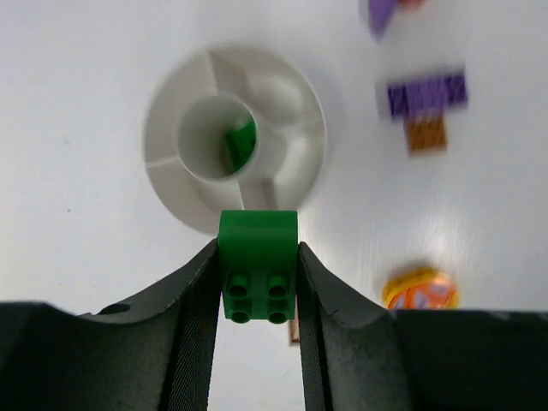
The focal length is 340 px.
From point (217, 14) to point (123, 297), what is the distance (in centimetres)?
33.1

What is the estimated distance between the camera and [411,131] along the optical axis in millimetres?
302

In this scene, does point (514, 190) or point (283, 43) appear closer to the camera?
point (514, 190)

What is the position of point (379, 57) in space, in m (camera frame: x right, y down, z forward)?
(0.100, -0.140, 0.311)

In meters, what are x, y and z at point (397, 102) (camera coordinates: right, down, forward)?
(0.106, -0.089, 0.283)

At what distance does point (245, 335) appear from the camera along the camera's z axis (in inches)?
14.25

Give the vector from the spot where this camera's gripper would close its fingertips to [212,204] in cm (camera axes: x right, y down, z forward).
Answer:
(-5.3, -2.1, 18.3)

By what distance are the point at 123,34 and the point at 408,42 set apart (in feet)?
0.98

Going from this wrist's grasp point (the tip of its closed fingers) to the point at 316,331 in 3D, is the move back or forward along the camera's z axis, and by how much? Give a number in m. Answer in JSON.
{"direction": "back", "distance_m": 0.074}

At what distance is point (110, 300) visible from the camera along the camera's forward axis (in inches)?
15.63

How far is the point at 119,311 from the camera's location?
0.07 meters

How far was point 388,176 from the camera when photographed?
318mm

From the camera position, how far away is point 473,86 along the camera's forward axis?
296 millimetres

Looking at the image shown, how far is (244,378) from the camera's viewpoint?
14.42 inches

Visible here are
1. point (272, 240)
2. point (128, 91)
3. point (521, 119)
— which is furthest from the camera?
point (128, 91)

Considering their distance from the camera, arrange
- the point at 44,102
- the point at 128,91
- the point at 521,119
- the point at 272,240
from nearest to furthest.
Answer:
the point at 272,240
the point at 521,119
the point at 128,91
the point at 44,102

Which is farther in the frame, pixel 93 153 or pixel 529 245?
pixel 93 153

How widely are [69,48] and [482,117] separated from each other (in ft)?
1.46

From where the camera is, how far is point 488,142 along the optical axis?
296 mm

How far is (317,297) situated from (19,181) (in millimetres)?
467

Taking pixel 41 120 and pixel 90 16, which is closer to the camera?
pixel 90 16

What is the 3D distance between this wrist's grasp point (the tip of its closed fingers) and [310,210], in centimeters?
19.2

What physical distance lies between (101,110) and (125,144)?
5.0 centimetres

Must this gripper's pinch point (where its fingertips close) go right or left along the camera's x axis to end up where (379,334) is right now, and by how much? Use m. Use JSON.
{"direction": "right", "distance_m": 0.019}

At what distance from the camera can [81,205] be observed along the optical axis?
0.40m

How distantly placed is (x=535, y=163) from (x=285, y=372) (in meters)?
0.31

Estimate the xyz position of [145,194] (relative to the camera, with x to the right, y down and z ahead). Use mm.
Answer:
(-142, -14, 376)
